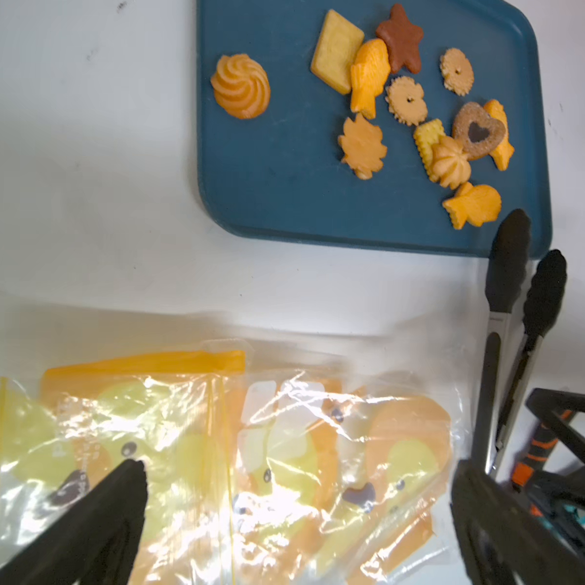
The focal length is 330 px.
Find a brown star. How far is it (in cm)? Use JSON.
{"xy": [396, 31], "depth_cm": 27.5}
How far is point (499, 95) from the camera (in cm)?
35.5
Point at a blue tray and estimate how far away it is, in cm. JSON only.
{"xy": [279, 189], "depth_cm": 24.1}
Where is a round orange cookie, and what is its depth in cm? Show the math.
Position in the image: (240, 78)
Edges: (214, 93), (267, 78)
Size in the image = sqrt((267 - 214)^2 + (93 - 78)^2) = 55 px
Actual size ≈ 3.8 cm
Distance from the camera = focal length * actual size / size in the image = 330 * 3.8 / 55 = 22.8 cm
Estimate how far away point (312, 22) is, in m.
0.264
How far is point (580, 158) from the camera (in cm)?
41.6
